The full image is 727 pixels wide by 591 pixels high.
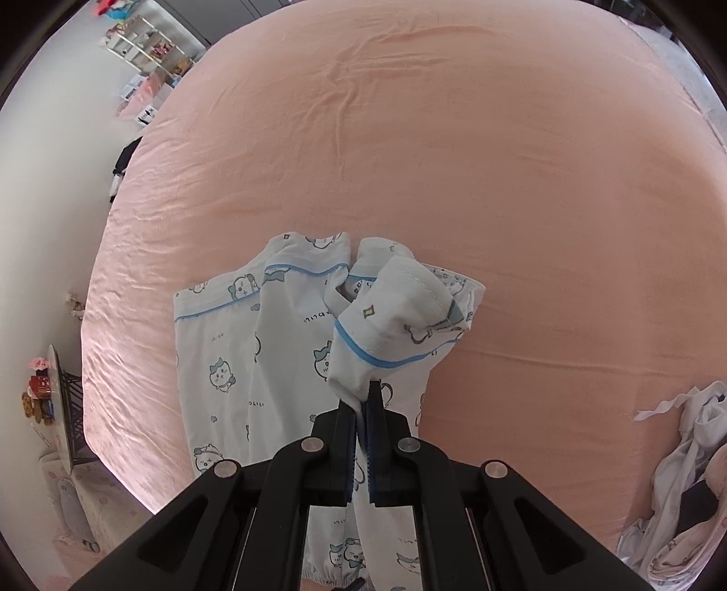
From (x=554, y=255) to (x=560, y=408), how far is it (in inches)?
4.61

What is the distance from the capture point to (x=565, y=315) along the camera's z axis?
17.2cm

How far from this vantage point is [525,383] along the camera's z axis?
17.6 centimetres

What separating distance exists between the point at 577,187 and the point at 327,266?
23.7cm

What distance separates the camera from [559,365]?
0.17 m

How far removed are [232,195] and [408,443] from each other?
0.34m

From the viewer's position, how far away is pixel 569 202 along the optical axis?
17.8cm

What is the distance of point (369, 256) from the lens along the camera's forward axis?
21.1 cm

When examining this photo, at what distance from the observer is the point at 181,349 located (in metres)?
0.27

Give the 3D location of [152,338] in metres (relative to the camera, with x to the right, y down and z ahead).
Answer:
(-0.298, 0.030, 0.322)

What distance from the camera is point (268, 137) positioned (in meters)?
0.30

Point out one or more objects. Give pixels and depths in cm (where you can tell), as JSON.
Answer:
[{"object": "bed", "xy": [500, 182], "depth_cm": 20.0}, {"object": "pajama pants", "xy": [255, 364]}]

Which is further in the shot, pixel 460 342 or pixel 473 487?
pixel 460 342

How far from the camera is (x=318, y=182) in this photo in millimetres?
259

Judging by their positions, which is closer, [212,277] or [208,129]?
[212,277]

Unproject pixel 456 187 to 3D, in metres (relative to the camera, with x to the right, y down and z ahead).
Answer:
(0.082, -0.112, 0.213)

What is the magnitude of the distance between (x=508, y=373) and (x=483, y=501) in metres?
0.14

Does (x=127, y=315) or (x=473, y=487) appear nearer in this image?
(x=473, y=487)
